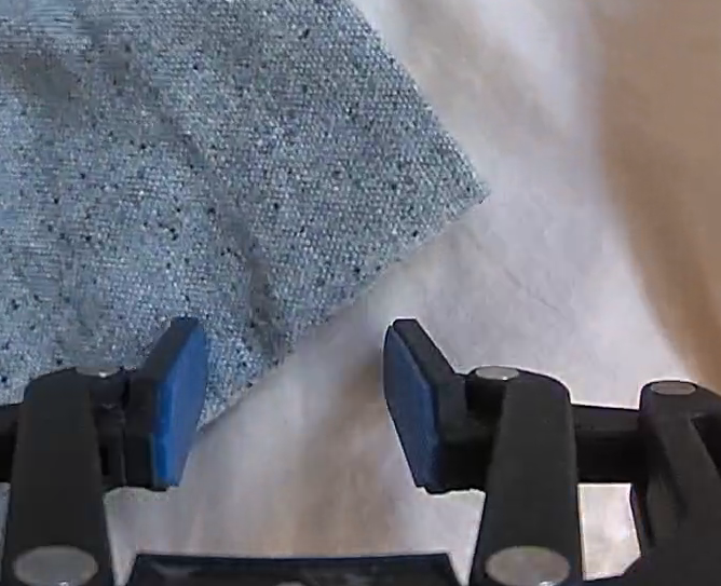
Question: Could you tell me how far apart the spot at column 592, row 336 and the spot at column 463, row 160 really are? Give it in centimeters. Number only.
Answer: 4.5

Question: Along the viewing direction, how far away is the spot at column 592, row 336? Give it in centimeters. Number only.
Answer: 16.1

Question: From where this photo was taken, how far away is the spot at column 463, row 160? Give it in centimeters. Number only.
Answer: 15.9

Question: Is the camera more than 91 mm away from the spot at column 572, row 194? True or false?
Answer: true

